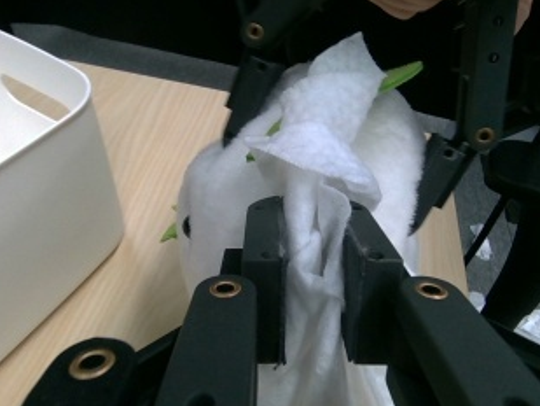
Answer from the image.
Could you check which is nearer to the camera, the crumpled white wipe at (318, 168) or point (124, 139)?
The crumpled white wipe at (318, 168)
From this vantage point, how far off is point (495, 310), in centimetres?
53.9 cm
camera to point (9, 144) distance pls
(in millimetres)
336 mm
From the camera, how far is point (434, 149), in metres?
0.128 m
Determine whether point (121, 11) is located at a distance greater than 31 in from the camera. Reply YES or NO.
YES
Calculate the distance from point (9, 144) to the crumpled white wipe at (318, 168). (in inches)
13.7 in
